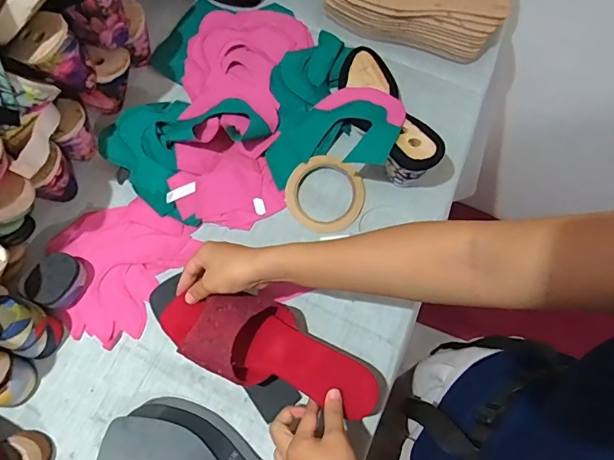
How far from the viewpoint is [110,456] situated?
0.461 metres

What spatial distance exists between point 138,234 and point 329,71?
13.84 inches

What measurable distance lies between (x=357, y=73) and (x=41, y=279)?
0.483m

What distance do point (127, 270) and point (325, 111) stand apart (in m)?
0.332

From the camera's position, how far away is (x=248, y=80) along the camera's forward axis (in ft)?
2.109

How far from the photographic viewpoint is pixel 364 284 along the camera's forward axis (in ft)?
1.351

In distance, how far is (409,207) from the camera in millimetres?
605

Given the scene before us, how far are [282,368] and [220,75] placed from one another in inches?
16.43

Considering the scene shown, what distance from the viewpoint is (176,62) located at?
2.188 feet

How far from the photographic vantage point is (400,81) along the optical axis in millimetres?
658

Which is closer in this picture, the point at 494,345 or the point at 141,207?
the point at 494,345

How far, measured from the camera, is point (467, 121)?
630 mm

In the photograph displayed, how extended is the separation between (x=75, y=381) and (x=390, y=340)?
14.46 inches

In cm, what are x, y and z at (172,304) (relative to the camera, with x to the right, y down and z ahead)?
(-15.3, 8.5, 51.5)

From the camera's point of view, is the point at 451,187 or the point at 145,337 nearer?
the point at 145,337

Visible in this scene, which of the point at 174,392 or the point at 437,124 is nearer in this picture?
the point at 174,392

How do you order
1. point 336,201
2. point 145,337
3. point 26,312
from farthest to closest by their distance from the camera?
point 336,201, point 145,337, point 26,312

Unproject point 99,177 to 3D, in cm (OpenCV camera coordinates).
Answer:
(-27.6, -7.0, 60.2)

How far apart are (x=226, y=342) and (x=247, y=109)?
316 mm

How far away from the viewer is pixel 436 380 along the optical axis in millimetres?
559

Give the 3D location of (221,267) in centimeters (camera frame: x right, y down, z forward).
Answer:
(-8.8, 3.9, 46.6)

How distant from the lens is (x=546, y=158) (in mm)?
1045

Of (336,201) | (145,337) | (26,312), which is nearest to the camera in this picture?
(26,312)
